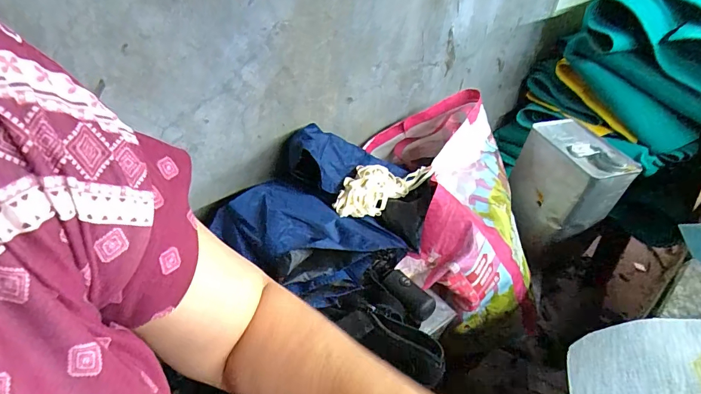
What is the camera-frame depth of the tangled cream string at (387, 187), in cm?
55.8
